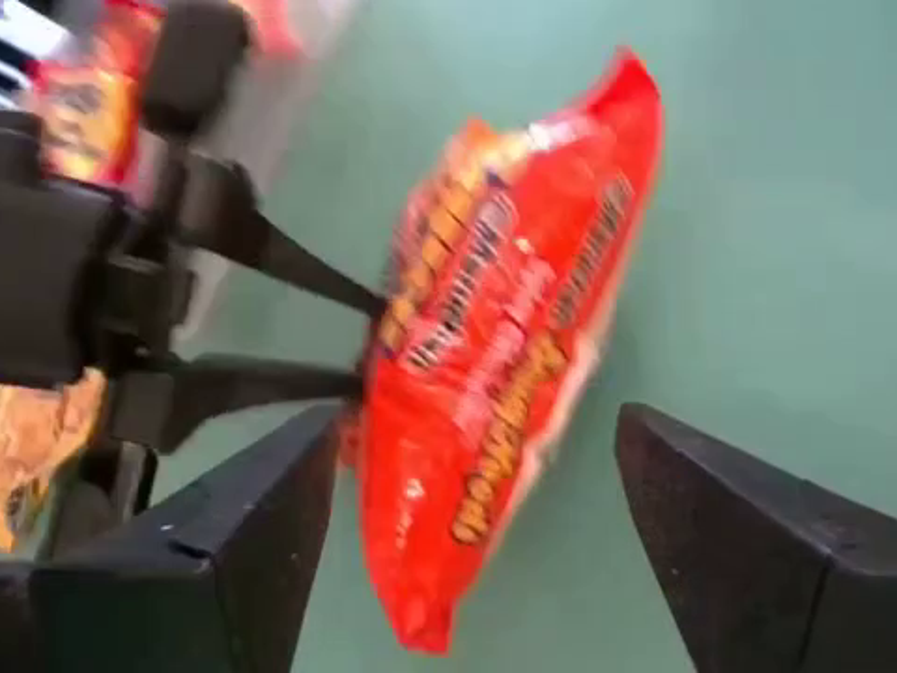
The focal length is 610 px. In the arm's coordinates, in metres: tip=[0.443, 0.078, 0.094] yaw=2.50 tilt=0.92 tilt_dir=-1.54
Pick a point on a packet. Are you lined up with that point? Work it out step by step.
Packet: pixel (514, 337)
Going straight down, the gripper lands at: (670, 477)
Error right in the image ≈ -0.014 m
Error up in the image ≈ 0.030 m
Image right, in the arm's axes = (cos(yaw), sin(yaw)) = (cos(2.50), sin(2.50)) = (-0.801, 0.598)
Image up, in the arm's axes = (-sin(yaw), cos(yaw)) = (-0.598, -0.801)
Move = error right × image right + error up × image up = -0.014 × (-0.801, 0.598) + 0.030 × (-0.598, -0.801) = (-0.007, -0.032) m
Goal = tip + move = (0.443, 0.078) + (-0.007, -0.032) = (0.436, 0.046) m
Distance to move = √((-0.007)² + (-0.032)²) = 0.033 m
Lined up (within 0.02 m)? 0.033 ≥ 0.02, so no
